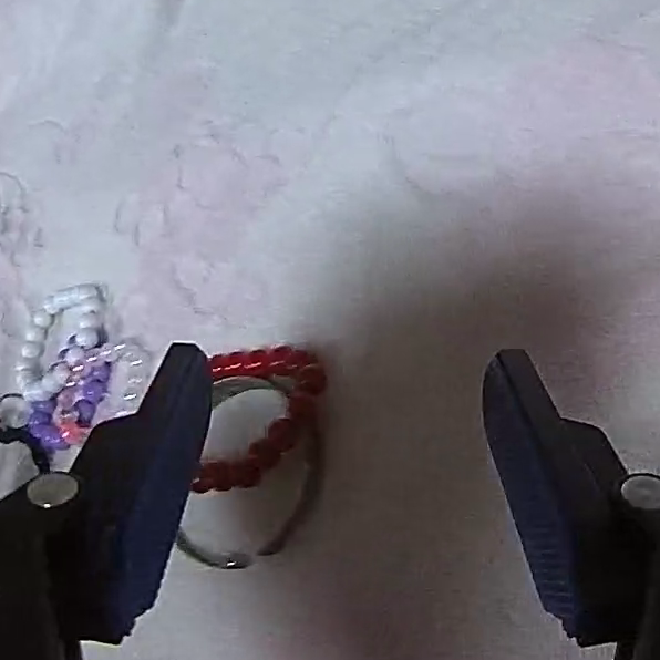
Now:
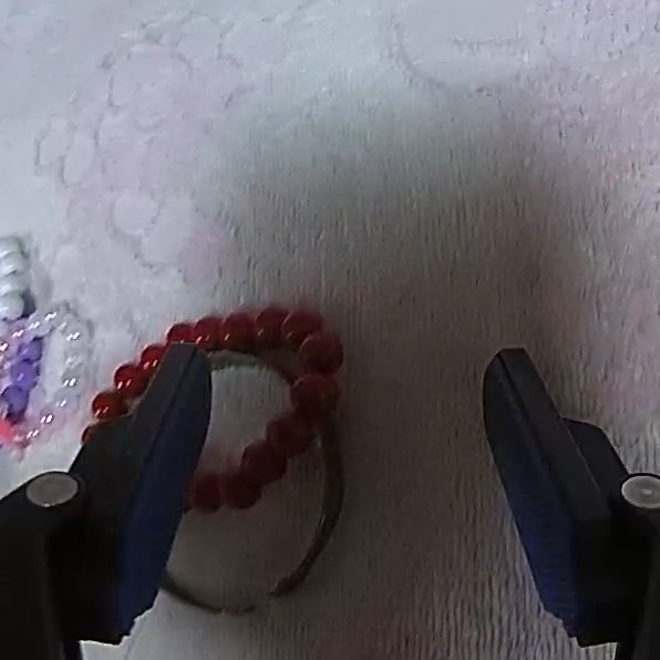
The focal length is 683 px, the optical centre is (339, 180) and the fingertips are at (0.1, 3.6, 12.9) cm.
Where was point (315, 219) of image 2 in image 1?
[320, 285]
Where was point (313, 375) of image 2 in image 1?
[306, 394]
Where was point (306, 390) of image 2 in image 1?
[298, 405]
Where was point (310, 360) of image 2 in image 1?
[305, 383]
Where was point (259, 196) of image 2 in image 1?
[284, 266]
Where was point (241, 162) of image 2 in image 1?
[274, 239]
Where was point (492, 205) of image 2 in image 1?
[444, 280]
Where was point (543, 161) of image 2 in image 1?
[484, 249]
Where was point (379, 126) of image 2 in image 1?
[373, 218]
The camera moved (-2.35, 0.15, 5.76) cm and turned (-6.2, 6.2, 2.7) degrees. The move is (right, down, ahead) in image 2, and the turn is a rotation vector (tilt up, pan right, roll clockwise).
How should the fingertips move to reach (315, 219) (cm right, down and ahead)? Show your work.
Match in image 1: (320, 285)
Lens distortion: small
Without the rotation = (320, 285) rotated by (6.2, -6.2, -2.7) degrees = (249, 213)
Disparity in x = 249 - 315 = -66 px
Pixels from centre = 249 - 339 = -90 px
Depth = (focal length * move right - pixels from centre * move ahead) / disparity = (683 * (-2.35) - (-90) * 5.76) / (-66) = (-1605.05 - (-518.4)) / (-66) = -1086.65 / (-66) = 16.5 cm
Right of the camera = (x - centre x) * depth / focal length = (315 - 339) * 16.5 / 683 = -0.6 cm
Down from the camera = (y - centre y) * depth / focal length = (219 - 180) * 16.5 / 683 = 0.9 cm
Offset = (right, down, depth) - fingertips = (-0.6, 0.9, 16.5) - (0.1, 3.6, 12.9) = (-0.7, -2.7, 3.6) cm
Would the fingertips close on that exact spot? no
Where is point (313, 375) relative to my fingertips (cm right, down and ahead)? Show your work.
Match in image 1: (306, 394)
Lens distortion: small
Without the rotation = (306, 394) rotated by (6.2, -6.2, -2.7) degrees = (241, 320)
Disparity in x = 241 - 313 = -72 px
Pixels from centre = 241 - 339 = -98 px
Depth = (focal length * move right - pixels from centre * move ahead) / disparity = (683 * (-2.35) - (-98) * 5.76) / (-72) = (-1605.05 - (-564.48)) / (-72) = -1040.57 / (-72) = 14.5 cm
Right of the camera = (x - centre x) * depth / focal length = (313 - 339) * 14.5 / 683 = -0.6 cm
Down from the camera = (y - centre y) * depth / focal length = (375 - 180) * 14.5 / 683 = 4.1 cm
Offset = (right, down, depth) - fingertips = (-0.6, 4.1, 14.5) - (0.1, 3.6, 12.9) = (-0.7, 0.5, 1.6) cm
Would the fingertips close on that exact spot? maybe
